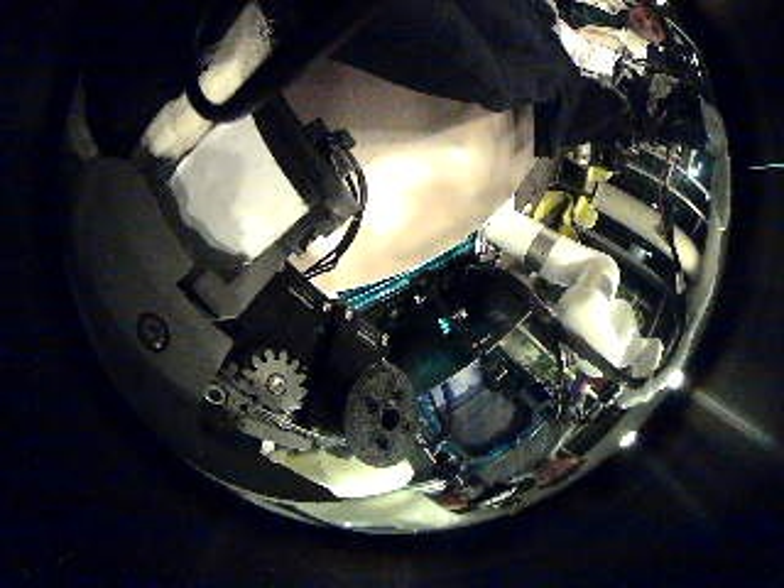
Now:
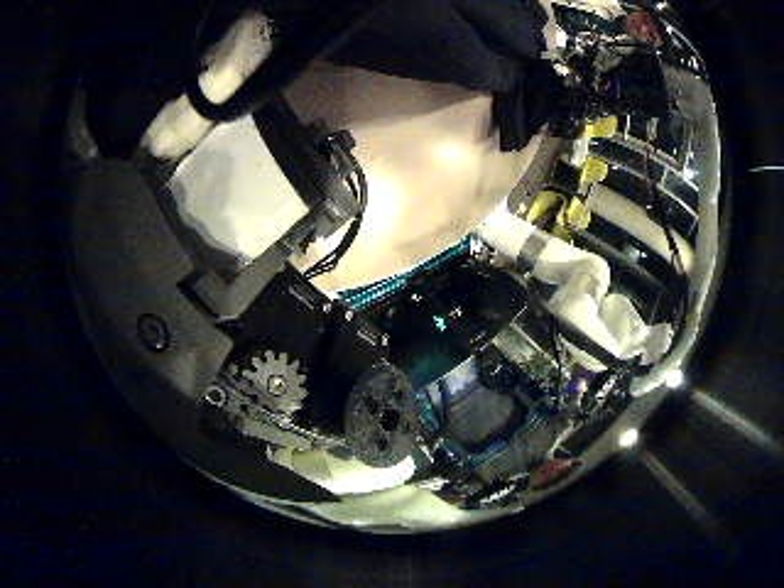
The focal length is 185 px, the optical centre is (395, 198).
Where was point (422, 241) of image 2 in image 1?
[424, 240]
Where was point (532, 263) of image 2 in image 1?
[541, 263]
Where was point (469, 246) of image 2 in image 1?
[474, 245]
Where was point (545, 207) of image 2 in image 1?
[551, 206]
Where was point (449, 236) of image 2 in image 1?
[452, 235]
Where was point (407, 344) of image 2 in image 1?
[409, 344]
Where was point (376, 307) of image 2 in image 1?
[378, 307]
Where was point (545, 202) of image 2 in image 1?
[551, 201]
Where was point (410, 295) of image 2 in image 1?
[413, 295]
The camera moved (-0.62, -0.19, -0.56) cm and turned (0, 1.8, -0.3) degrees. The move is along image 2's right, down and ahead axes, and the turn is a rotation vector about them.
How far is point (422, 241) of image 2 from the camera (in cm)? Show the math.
Match in image 1: (424, 240)
Lens distortion: small
With the camera's turn undone = (424, 240) rotated by (0, -1.8, 0.3) degrees = (418, 240)
Disparity in x = 418 - 422 = -4 px, too small to triangulate
Depth ~ 26.0 cm
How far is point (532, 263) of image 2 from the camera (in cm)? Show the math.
Match in image 1: (541, 263)
Lens distortion: too large to triangulate
Depth ~ 30.3 cm
